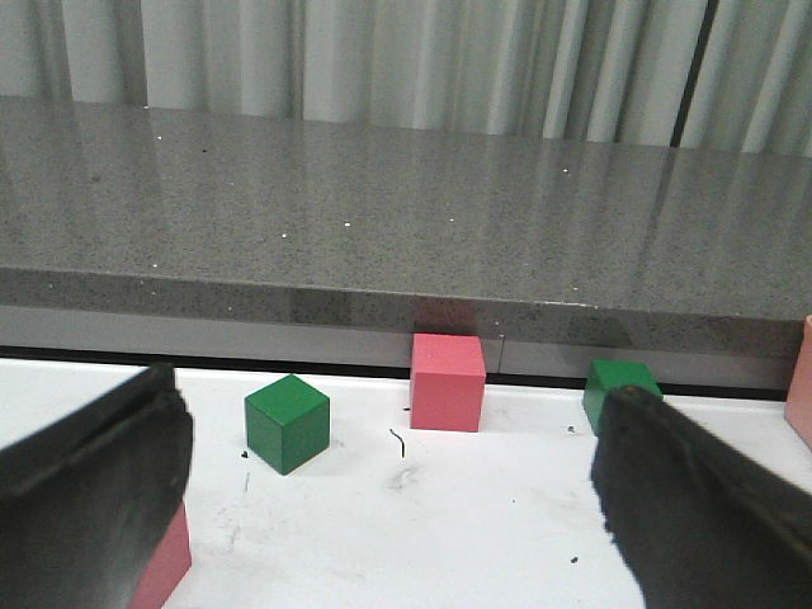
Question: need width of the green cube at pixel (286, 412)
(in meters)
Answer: I'd say 0.074 meters.

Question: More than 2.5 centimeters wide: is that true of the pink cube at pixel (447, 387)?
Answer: Yes

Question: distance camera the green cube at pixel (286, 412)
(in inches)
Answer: I'd estimate 18.6 inches.

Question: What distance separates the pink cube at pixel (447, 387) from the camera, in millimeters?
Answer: About 516 millimeters from the camera.

